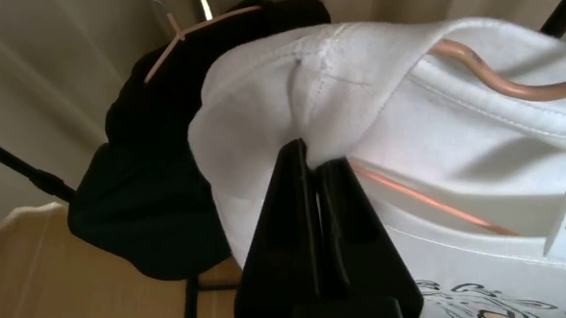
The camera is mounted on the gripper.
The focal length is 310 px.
Question: Estimate how far from the lens pixel (109, 214) is. [mm] A rough figure will do.
Answer: 350 mm

Question: How far into the scene is pixel (200, 217), counting from the camera (mm)? A rough figure will do.
Answer: 450 mm

Question: Is the gap between the camera and pixel (126, 205) smaller than 200 mm?
Answer: no

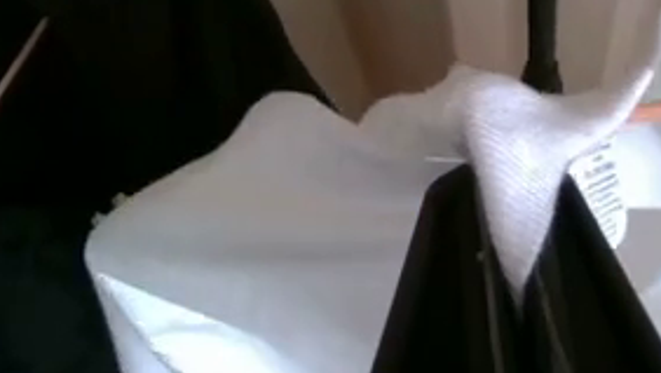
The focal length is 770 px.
Question: Estimate how far from the lens pixel (373, 62) is. [mm] A rough figure will do.
Answer: 889 mm

Question: How far into the scene is pixel (87, 341), counting from the camera (mm)? A rough figure will do.
Answer: 512 mm

Question: Is the gap between the camera and pixel (266, 76) smaller than 900 mm?
Answer: yes

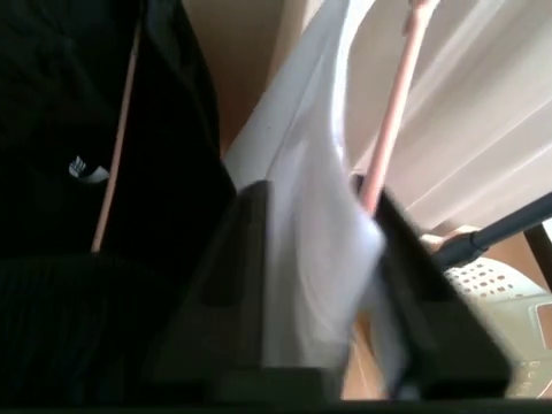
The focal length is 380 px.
Question: Estimate how far from the lens pixel (498, 304) is. [mm] A rough figure will do.
Answer: 1014 mm

Question: How far into the scene is pixel (489, 301), counting from the camera (mm)? A rough figure will do.
Answer: 1030 mm

Question: Is the gap between the camera and pixel (418, 178) smaller than 300 mm?
Answer: no

